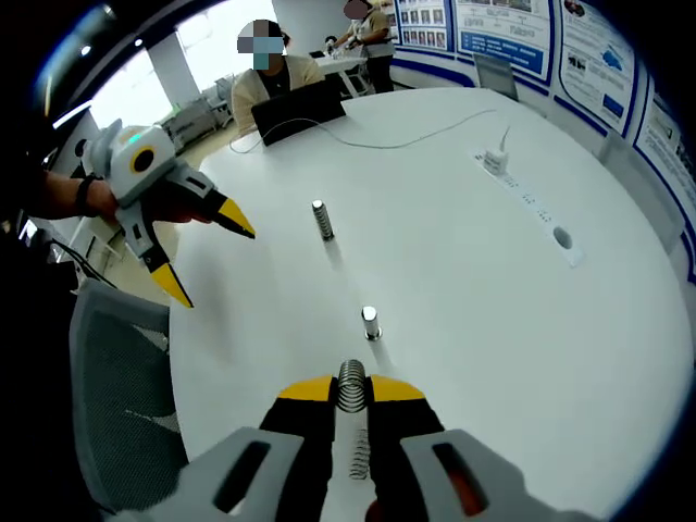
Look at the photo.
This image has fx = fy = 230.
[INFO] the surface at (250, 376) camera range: 8.2in.
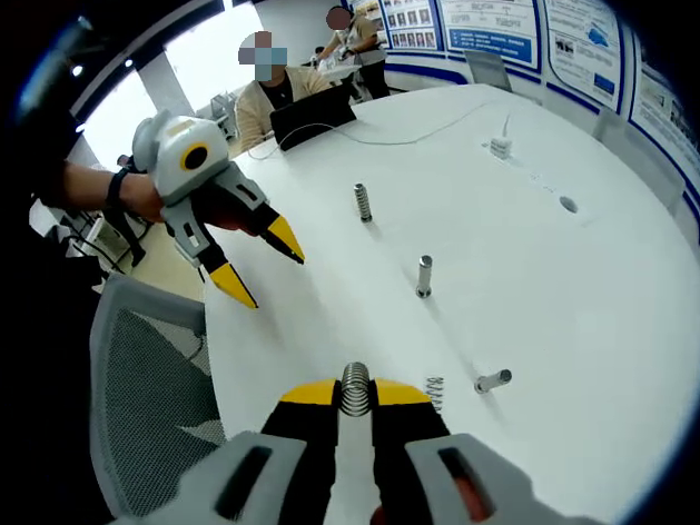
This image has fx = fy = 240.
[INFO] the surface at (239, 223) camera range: 8.9in.
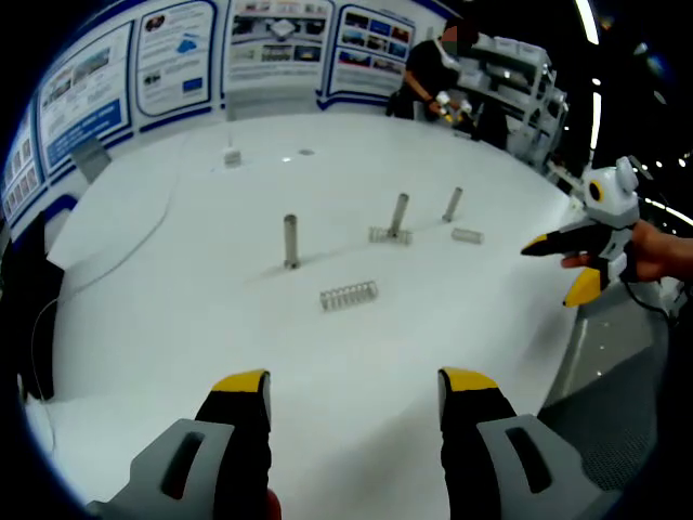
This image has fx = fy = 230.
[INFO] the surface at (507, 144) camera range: 66.2in.
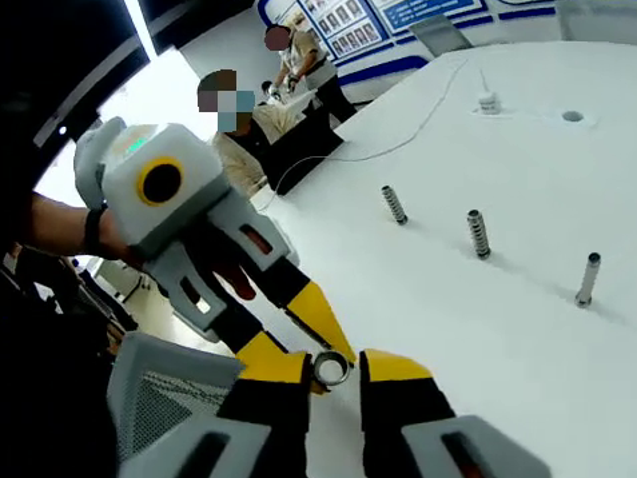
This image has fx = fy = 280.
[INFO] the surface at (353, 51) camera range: 112.7in.
